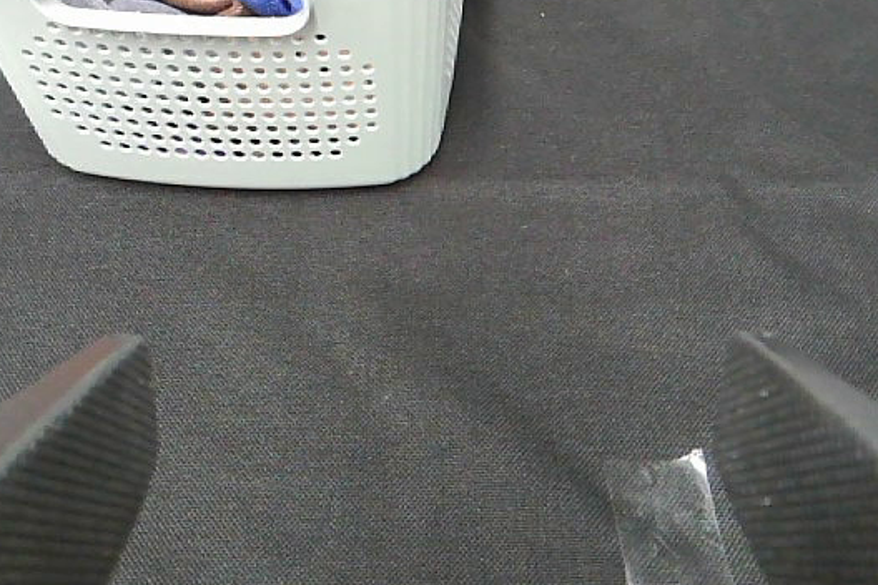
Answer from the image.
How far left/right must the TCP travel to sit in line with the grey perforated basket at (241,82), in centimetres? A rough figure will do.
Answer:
left 9 centimetres
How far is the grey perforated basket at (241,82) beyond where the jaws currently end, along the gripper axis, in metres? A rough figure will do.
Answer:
0.29 metres
